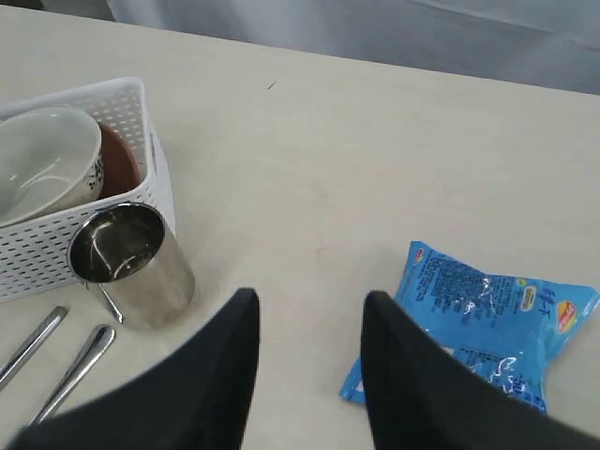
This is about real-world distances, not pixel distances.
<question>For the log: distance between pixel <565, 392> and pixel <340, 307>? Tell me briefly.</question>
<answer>I get 6.1 inches.</answer>
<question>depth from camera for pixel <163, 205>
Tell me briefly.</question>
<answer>I'd estimate 14.5 inches.</answer>
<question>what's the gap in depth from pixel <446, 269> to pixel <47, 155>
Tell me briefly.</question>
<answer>Pixel <47, 155> sits 3.0 inches further back.</answer>
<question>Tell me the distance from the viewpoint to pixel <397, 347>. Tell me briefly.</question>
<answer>Its depth is about 3.4 inches.</answer>
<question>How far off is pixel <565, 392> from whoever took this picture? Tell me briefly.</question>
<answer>Pixel <565, 392> sits about 11.7 inches away.</answer>
